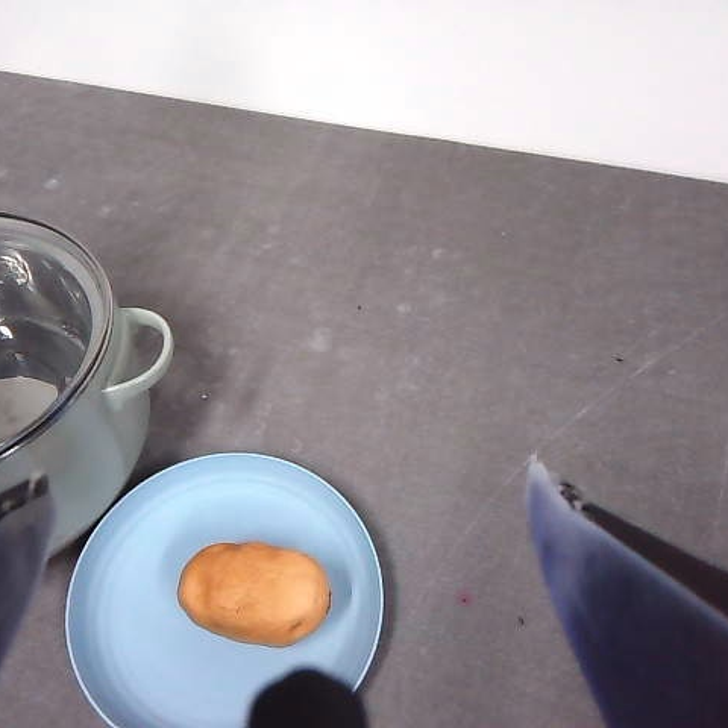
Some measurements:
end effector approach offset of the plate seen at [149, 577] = 264 millimeters
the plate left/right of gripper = left
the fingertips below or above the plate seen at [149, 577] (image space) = above
